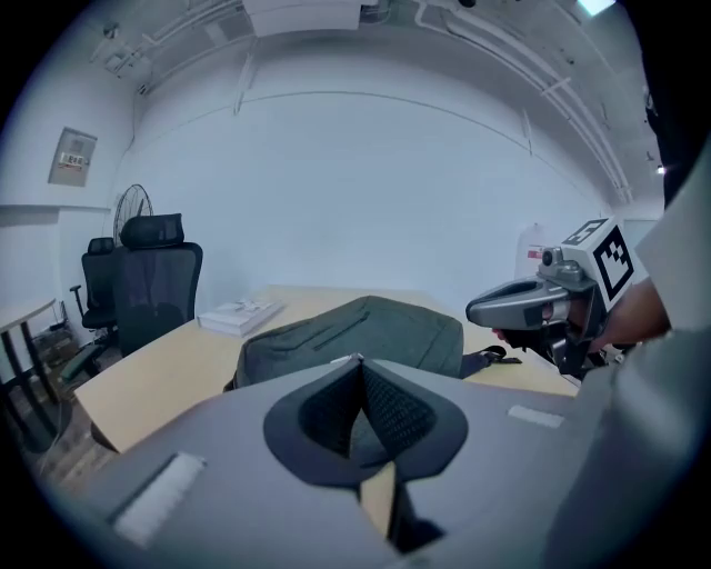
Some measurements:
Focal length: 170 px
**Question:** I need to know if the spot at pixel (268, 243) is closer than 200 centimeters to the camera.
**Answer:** yes

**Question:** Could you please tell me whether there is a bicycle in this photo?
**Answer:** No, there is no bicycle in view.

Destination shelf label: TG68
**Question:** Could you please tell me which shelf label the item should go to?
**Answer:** The item should go to the shelf labelled TG68.

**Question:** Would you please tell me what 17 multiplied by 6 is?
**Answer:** 17 multiplied by 6 is 102.

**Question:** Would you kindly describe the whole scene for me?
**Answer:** A light wooden table stands in front of a plain white wall, with a dark green fabric item and a white box-like object on it. On the left are black office chairs and a fan, while on the right a hand-held gripper carries a black-and-white square marker. Pipes run along the ceiling above.

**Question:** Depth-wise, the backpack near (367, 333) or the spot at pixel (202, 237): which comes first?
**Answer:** the backpack near (367, 333)

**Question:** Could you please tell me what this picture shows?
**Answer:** It shows a wide, fisheye view from a gripper facing a light wooden table with a dark green fabric bag on it, in a room with white walls and black office chairs.

